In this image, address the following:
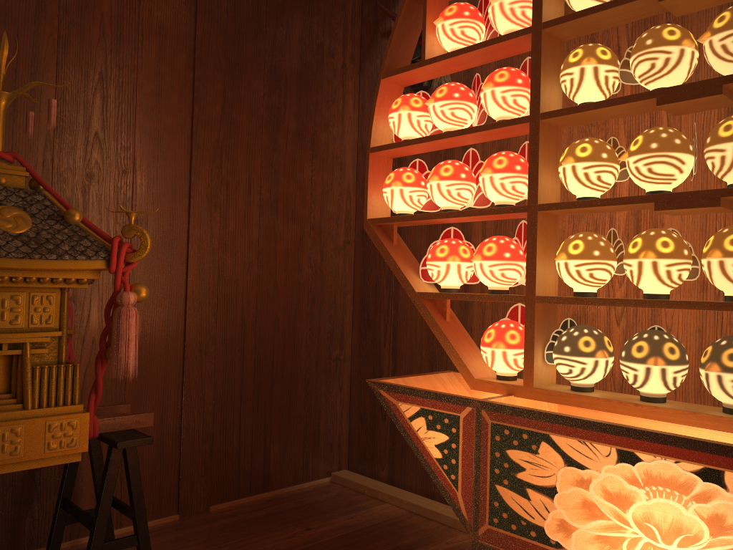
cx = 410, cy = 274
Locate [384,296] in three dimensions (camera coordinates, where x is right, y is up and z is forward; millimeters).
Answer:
(-115, -96, 2795)

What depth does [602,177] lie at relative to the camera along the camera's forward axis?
1431 mm

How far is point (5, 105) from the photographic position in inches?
65.4

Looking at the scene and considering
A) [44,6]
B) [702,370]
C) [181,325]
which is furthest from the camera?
[181,325]

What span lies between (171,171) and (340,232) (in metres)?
0.82

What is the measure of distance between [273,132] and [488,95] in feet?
4.18

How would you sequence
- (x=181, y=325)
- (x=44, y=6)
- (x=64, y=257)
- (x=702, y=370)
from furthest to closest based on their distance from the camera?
(x=181, y=325), (x=44, y=6), (x=64, y=257), (x=702, y=370)

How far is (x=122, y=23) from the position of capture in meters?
2.19

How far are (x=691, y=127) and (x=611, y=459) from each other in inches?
44.3

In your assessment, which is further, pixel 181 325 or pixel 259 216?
pixel 259 216

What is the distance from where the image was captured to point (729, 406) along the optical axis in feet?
4.05

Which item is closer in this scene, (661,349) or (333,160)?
(661,349)

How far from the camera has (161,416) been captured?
2295 mm

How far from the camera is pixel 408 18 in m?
1.90

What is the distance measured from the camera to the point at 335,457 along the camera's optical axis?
287cm

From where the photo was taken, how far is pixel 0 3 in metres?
1.93

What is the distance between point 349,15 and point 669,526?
2.54 m

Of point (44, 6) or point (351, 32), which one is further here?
point (351, 32)

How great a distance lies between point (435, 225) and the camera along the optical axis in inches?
102

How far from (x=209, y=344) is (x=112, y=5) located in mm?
1241

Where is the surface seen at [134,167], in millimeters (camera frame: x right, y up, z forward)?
(-971, 376, 2221)

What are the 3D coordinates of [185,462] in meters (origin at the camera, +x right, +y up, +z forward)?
(-0.84, -0.70, 2.35)

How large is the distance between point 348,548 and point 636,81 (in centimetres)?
168
